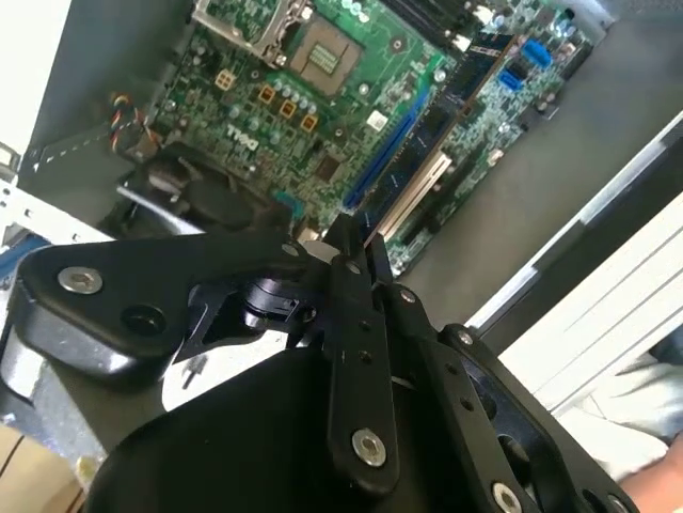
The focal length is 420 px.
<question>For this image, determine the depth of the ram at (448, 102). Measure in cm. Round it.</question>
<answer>14 centimetres.</answer>
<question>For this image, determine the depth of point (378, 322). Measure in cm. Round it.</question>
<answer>10 centimetres.</answer>
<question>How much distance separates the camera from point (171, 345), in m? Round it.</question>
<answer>0.07 metres.</answer>
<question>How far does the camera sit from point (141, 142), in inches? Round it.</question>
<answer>12 inches.</answer>
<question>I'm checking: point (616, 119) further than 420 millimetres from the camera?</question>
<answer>No.</answer>
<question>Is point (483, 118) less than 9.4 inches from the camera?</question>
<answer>No.</answer>
